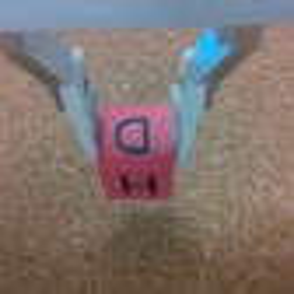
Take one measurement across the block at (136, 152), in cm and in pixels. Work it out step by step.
True size ≈ 3.3 cm
Endpoints: (99, 152), (173, 152)
Size in the image = 173 − 99 = 74 px
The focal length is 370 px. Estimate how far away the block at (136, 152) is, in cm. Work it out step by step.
Distance = focal length × true size / size in the image = 370 × 3.3 / 74 = 16.5 cm
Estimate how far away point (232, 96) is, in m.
0.290
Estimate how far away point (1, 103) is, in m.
0.303
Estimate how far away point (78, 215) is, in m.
0.245
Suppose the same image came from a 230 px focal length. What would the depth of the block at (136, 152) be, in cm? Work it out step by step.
Distance = focal length × true size / size in the image = 230 × 3.3 / 74 = 10.3 cm
